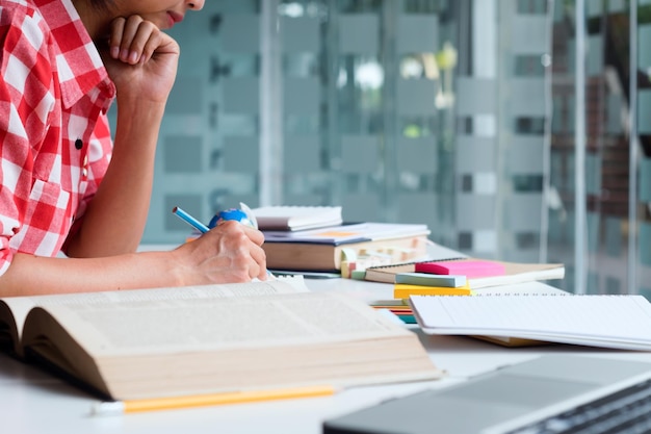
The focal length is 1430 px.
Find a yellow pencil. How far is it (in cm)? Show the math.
Position in the image: (207, 399)
Opposite edges: (90, 409), (334, 390)
Size in pixels = sqrt((334 - 90)^2 + (409 - 390)^2) = 245 px
Actual size ≈ 18.2 cm
Distance from the camera = focal length * actual size / size in pixels = 1430 * 18.2 / 245 = 106.2 cm
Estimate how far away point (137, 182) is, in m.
1.807
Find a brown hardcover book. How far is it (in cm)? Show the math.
Position in the image: (343, 244)
Opposite edges: (266, 252), (428, 233)
Size in pixels = sqrt((428 - 266)^2 + (252 - 233)^2) = 163 px
Actual size ≈ 19.5 cm
Distance from the camera = focal length * actual size / size in pixels = 1430 * 19.5 / 163 = 171.1 cm
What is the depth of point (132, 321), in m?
1.134
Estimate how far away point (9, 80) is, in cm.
140.6
